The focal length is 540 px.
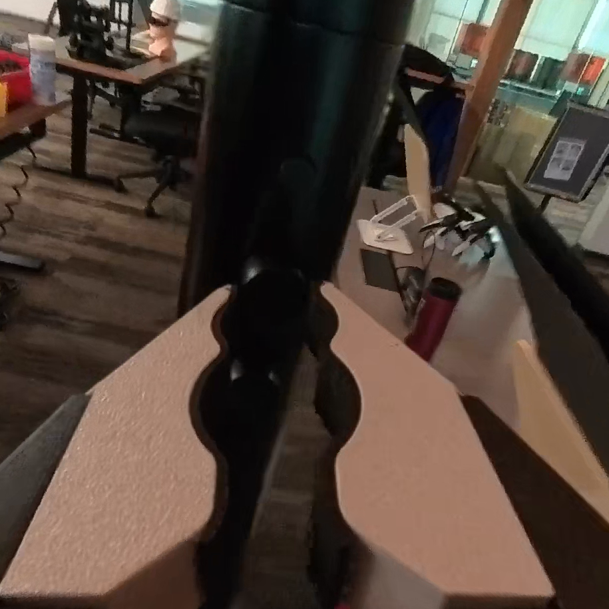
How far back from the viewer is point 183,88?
11.515 feet

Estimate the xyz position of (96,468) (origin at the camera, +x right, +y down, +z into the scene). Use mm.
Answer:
(-31, 24, 76)

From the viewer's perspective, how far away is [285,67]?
131 mm

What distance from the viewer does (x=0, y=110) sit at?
1.657 metres

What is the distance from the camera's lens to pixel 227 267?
0.508 ft

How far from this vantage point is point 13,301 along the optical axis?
2.163 m

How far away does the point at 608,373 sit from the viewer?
12.78 inches

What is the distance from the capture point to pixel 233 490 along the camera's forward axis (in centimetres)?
20.0

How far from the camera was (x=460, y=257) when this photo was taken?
1853 millimetres

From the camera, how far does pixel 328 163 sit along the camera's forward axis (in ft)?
0.467
